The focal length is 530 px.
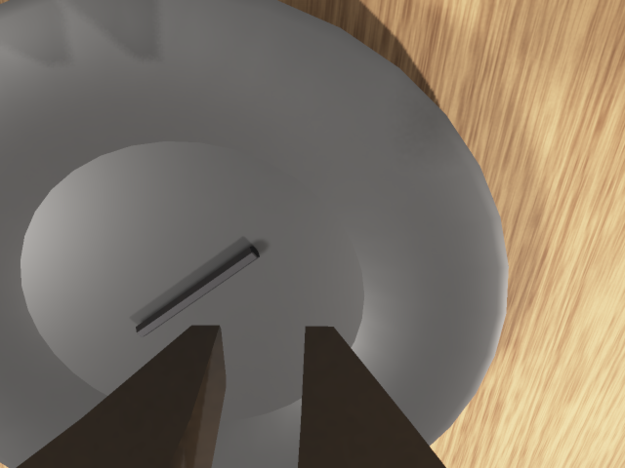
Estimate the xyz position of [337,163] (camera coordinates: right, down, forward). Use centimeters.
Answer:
(0.7, -1.9, 14.3)

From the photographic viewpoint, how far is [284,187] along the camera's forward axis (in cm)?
15.2

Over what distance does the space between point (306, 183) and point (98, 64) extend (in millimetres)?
61

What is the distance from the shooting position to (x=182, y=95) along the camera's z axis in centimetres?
13.3

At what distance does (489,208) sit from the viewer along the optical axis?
142mm

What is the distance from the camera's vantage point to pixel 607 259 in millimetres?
169

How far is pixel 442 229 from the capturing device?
0.149 m

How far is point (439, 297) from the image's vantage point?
16.1cm

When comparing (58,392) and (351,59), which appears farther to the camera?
(58,392)

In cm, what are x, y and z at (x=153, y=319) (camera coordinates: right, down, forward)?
(-5.1, 2.7, 16.9)

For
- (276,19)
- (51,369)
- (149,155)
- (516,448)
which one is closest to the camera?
(276,19)

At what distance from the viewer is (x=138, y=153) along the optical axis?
5.76 inches

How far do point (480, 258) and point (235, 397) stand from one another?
0.100 meters

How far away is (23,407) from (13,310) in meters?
0.038

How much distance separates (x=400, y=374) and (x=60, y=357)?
0.379 ft

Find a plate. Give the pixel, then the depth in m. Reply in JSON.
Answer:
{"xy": [213, 175], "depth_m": 0.150}

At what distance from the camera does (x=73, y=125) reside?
0.452 ft

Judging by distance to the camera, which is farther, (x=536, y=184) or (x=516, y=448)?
(x=516, y=448)
